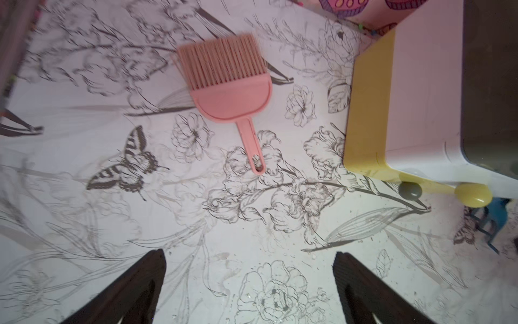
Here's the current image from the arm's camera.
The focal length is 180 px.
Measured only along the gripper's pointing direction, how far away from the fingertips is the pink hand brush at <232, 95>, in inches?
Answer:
8.3 in
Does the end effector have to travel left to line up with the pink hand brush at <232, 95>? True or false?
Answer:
true
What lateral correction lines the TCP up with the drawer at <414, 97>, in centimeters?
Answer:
19.4 cm to the right
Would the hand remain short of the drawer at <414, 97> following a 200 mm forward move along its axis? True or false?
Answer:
false
